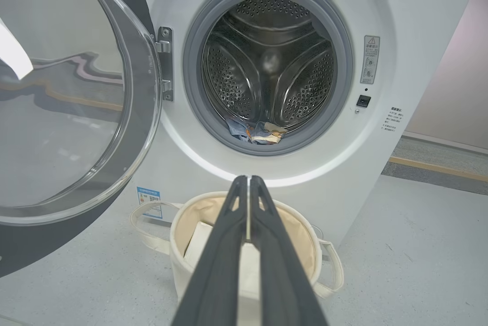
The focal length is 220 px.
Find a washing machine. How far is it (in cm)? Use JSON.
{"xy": [316, 67], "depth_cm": 74.1}
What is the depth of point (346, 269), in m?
0.664
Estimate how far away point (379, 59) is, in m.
0.394
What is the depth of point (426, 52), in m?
0.365
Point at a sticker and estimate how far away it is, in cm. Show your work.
Pixel: (372, 40)
Edges: (368, 83), (372, 36)
Span in the image = sqrt((372 - 368)^2 + (83 - 36)^2) = 47 px
Physical span ≈ 8.0 cm
Distance = focal length * physical span / span in the image = 220 * 8.0 / 47 = 37.4 cm
